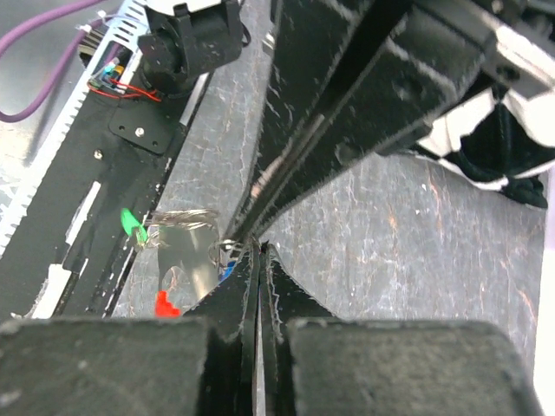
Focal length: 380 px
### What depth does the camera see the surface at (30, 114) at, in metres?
0.386 m.

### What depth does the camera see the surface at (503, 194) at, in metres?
0.710 m.

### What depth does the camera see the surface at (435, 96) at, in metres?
0.090 m.

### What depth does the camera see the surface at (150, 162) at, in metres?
0.435 m.

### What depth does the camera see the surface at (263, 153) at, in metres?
0.135 m.

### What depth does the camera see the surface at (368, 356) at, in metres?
0.032 m.

